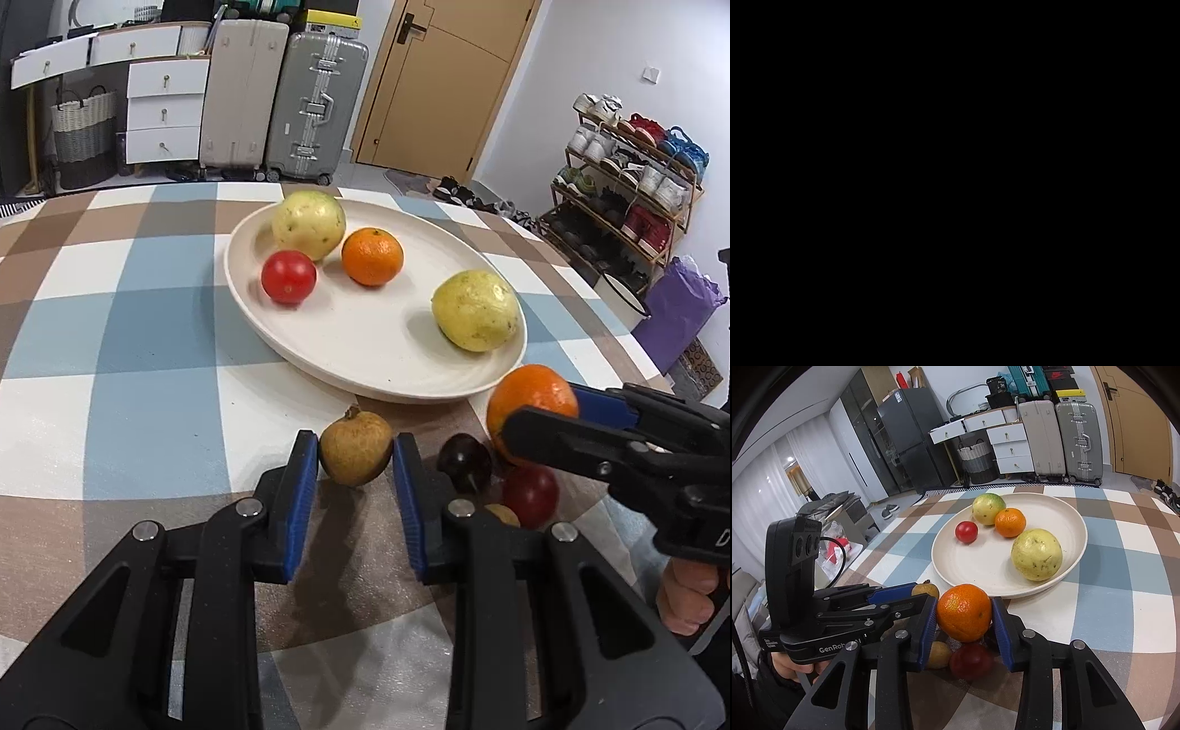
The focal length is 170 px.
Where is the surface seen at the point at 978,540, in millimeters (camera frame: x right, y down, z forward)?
(23, -29, 273)

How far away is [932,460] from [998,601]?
2367 mm

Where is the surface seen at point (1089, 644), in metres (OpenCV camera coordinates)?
(0.116, 0.079, 0.112)

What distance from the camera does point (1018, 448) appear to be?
1.501 meters

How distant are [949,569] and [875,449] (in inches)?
138.05

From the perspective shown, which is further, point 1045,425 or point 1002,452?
point 1002,452

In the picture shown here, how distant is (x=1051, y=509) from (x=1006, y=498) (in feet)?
0.294

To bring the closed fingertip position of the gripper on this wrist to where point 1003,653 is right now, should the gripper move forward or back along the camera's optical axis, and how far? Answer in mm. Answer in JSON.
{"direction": "back", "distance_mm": 53}

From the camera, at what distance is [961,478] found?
2295 mm

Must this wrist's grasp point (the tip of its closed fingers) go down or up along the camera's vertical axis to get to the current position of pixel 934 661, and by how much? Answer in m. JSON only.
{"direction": "down", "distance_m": 0.057}

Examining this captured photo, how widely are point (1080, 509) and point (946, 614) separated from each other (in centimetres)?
28.9

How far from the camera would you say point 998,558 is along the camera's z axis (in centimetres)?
23.1

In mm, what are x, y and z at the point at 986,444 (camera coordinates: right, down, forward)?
(271, -1391, 1735)

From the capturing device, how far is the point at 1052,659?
0.062 metres

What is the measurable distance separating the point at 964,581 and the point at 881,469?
11.672 feet

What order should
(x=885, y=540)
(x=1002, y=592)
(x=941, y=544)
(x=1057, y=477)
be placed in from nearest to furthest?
(x=1002, y=592), (x=941, y=544), (x=885, y=540), (x=1057, y=477)

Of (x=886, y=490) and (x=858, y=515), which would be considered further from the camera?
(x=886, y=490)

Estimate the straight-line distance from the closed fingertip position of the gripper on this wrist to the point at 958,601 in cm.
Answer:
1.2

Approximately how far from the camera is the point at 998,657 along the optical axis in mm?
141

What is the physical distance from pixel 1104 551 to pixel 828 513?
2103mm

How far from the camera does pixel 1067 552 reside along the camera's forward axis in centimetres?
19.3

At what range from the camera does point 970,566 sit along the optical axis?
0.239 m

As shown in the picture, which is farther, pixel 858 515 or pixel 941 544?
pixel 858 515

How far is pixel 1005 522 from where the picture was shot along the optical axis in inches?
9.21

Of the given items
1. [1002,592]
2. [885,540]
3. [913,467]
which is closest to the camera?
[1002,592]

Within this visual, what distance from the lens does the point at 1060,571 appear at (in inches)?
6.78

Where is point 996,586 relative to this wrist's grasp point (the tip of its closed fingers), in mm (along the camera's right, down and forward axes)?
(36, -4, 69)
